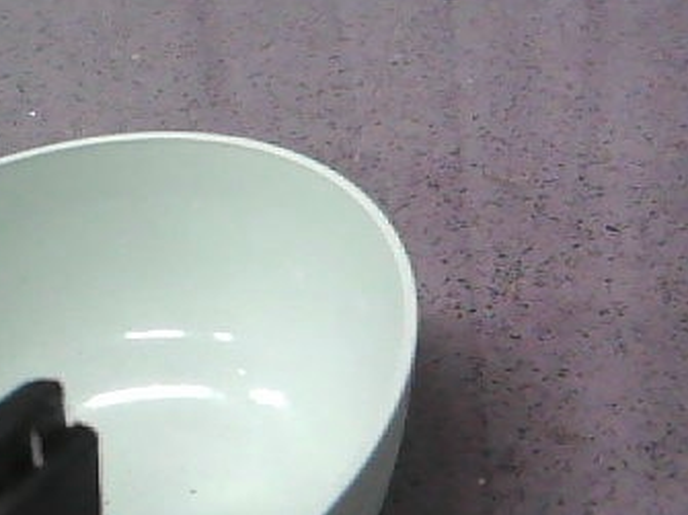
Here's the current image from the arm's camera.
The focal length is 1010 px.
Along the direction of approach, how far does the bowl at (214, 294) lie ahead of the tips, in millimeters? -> 225 mm.
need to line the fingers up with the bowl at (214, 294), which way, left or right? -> Left.
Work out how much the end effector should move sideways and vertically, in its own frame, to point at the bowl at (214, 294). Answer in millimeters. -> 67 mm left and 99 mm down.
